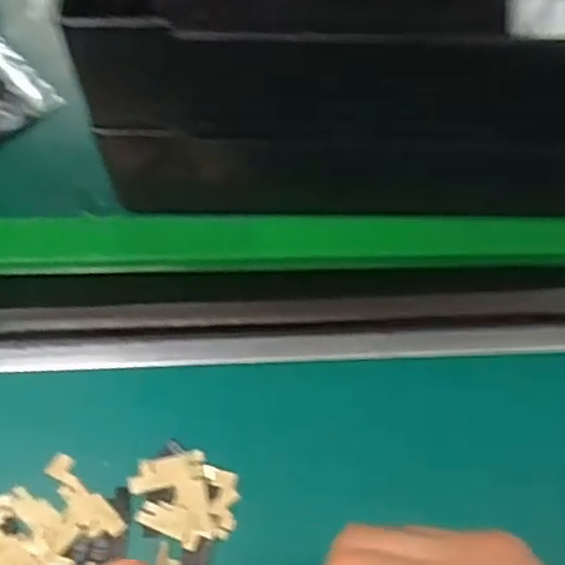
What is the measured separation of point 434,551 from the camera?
22.2cm

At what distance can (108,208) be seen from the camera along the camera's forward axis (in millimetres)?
360

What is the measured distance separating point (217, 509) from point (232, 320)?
11.2 centimetres

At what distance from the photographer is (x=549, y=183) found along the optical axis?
0.34 m

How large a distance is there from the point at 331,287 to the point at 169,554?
16.8 centimetres

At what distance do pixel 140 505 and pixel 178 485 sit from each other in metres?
0.02

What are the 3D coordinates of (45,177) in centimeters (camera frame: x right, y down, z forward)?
(-11.2, -4.9, 36.8)

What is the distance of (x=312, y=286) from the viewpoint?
42.5 centimetres

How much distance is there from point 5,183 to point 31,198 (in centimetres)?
1.6

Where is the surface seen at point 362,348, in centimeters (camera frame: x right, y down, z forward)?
(4.8, 4.0, 44.8)

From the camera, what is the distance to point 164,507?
394 millimetres

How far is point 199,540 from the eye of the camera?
389mm

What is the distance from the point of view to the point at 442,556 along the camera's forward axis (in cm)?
22.0

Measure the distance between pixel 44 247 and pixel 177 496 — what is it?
0.485 ft

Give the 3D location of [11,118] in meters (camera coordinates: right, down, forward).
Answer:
(-0.132, -0.079, 0.383)

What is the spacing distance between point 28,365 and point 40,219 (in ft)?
0.40

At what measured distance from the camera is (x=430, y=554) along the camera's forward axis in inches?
8.71

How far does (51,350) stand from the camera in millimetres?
448
